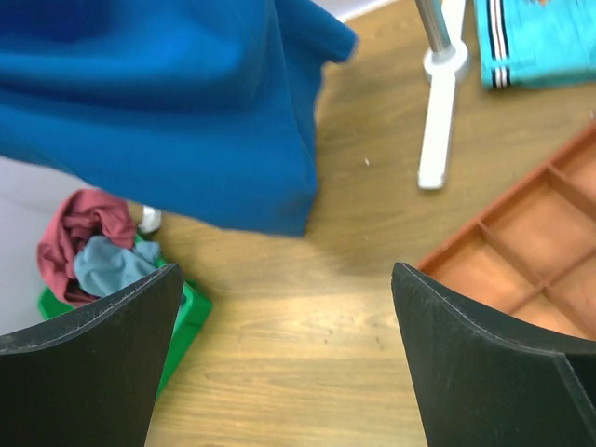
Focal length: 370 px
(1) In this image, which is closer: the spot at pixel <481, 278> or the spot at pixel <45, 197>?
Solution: spot at pixel <481, 278>
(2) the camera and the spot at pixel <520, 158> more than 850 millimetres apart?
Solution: No
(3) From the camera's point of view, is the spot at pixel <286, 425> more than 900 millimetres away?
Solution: No
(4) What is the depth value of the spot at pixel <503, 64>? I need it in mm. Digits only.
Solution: 425
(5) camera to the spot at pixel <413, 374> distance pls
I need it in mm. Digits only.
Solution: 123
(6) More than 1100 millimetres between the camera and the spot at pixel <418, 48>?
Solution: No
